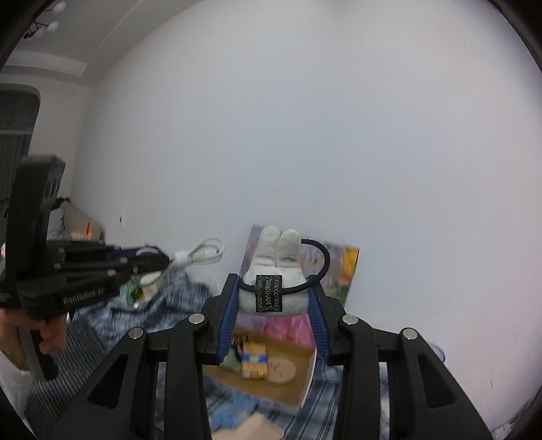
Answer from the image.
**Question:** Tell me the distance from the viewpoint to point (146, 87). Tell me briefly.
**Answer:** Somewhere near 853 millimeters.

**Question:** How far is point (208, 375) from me, looking through this camera? Tell me briefly.
**Answer:** 311 millimeters, roughly.

**Question:** What distance is point (241, 76) from the camera at? Tell me briefly.
**Answer:** 597 millimeters from the camera.

